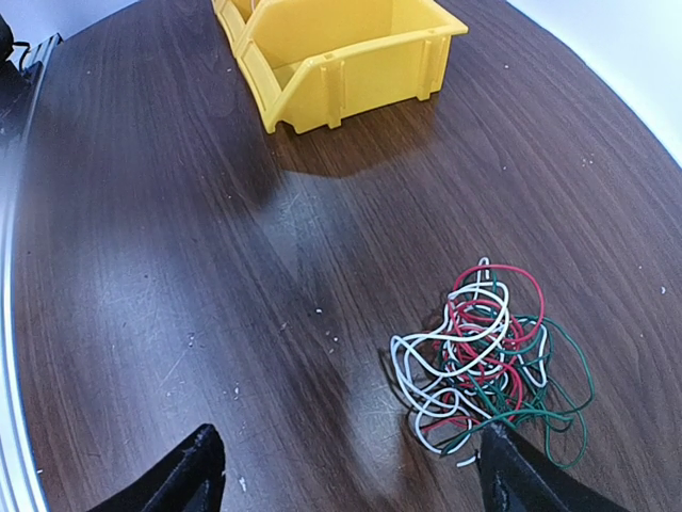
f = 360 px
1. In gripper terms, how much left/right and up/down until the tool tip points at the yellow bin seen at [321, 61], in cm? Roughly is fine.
2 centimeters to the left, 12 centimeters up
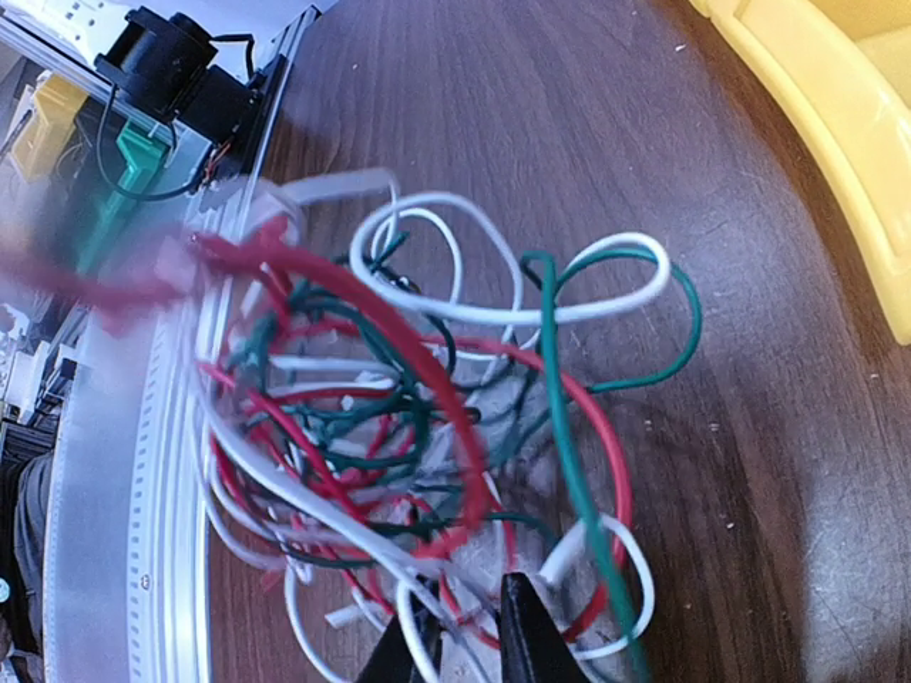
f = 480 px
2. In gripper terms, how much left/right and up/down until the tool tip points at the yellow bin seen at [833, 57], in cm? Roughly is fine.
9 centimeters to the right, 12 centimeters up
